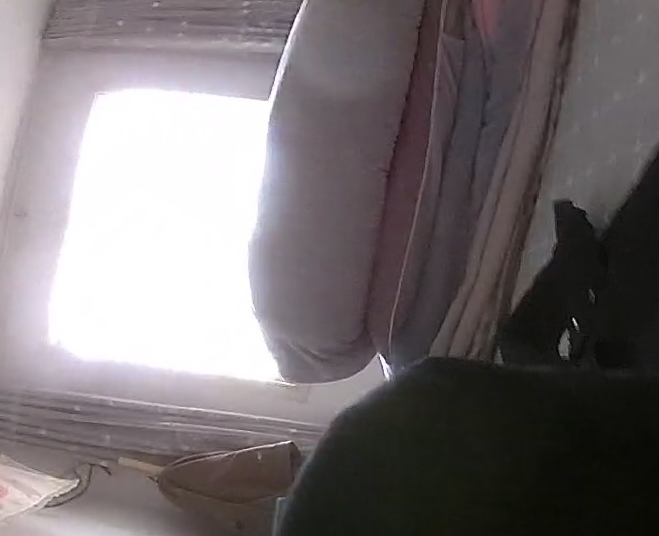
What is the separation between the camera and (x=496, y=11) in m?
0.83

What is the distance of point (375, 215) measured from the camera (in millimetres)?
1020

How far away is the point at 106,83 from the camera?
2841mm

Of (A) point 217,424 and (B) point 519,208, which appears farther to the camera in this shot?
(A) point 217,424

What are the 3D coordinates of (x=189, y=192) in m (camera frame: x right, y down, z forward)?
(-0.642, -0.360, 2.791)

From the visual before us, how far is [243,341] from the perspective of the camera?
2.76m

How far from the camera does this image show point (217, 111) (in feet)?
9.21

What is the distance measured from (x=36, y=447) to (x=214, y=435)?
927 mm

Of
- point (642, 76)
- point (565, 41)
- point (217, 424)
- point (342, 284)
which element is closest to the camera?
point (642, 76)

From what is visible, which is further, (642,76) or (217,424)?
(217,424)

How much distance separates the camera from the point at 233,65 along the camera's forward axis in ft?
9.26

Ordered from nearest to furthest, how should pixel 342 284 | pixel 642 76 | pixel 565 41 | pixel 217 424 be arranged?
1. pixel 642 76
2. pixel 565 41
3. pixel 342 284
4. pixel 217 424

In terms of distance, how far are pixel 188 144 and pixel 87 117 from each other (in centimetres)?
56.3

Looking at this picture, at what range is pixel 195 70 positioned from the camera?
2830 millimetres

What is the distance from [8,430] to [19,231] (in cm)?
99.7

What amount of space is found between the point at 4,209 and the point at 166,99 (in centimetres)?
98.6

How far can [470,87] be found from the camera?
90.7 cm

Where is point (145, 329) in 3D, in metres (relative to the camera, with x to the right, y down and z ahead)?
(-0.855, 0.272, 2.762)

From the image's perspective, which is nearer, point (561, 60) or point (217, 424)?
point (561, 60)

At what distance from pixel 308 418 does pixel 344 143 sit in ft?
6.53

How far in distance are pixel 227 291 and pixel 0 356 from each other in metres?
1.23

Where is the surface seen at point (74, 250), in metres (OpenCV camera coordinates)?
(-1.222, -0.114, 2.789)

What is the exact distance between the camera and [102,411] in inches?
106.10
